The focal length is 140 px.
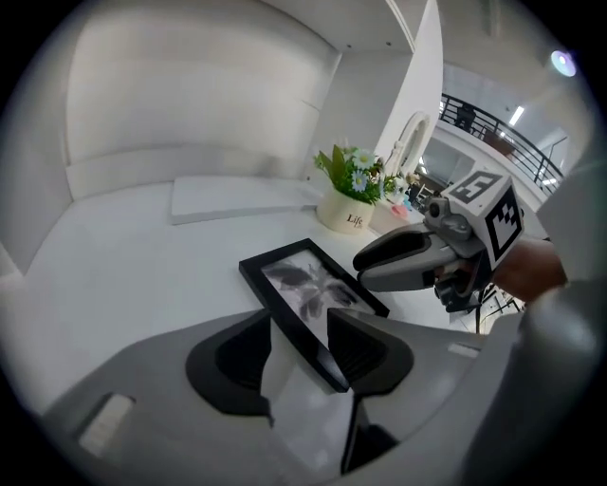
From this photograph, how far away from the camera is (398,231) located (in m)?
0.18

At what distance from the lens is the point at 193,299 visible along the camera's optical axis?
0.367 feet

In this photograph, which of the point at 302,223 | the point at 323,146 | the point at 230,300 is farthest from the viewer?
the point at 323,146

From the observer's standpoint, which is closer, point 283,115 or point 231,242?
point 231,242

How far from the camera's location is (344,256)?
246 millimetres

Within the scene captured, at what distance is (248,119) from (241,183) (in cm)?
18.7

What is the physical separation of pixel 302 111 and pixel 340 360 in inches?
22.81

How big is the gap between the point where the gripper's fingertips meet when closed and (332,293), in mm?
56

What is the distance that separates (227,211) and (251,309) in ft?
0.55

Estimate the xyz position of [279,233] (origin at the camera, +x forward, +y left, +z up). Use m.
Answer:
(0.238, 0.040, 0.016)

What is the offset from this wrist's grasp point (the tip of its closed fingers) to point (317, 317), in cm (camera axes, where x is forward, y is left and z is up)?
(2.0, -0.6, -2.1)

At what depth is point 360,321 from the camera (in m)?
0.07

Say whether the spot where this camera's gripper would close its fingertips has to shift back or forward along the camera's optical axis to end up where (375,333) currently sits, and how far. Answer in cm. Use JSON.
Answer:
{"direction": "back", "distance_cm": 5.5}

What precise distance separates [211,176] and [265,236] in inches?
10.45

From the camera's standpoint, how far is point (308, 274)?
0.17 metres

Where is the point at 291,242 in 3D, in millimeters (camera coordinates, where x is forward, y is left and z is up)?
(228, 19, 0)

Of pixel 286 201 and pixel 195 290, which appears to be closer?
pixel 195 290

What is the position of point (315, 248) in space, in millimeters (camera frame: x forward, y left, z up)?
(211, -18, -9)

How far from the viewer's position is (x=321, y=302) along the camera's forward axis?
146 mm

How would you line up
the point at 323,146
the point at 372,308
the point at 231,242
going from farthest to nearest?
1. the point at 323,146
2. the point at 231,242
3. the point at 372,308

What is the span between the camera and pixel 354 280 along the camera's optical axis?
183 mm

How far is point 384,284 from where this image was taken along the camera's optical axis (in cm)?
13.2

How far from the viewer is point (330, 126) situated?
0.38m

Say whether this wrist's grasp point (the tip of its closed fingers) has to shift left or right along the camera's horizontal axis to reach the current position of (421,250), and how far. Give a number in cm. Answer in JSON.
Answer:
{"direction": "right", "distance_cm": 11.5}

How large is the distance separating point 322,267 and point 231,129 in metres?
0.41

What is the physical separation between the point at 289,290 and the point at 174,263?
0.14 m
